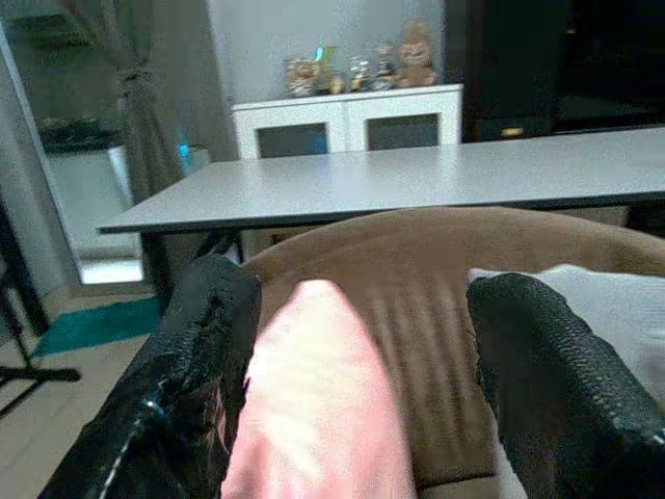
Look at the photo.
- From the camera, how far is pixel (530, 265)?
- 58.7cm
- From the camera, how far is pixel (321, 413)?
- 30.8cm
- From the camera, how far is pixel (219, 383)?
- 6.7cm
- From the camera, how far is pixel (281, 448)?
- 25.7cm
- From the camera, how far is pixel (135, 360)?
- 6.4cm
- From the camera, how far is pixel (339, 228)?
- 63.2cm
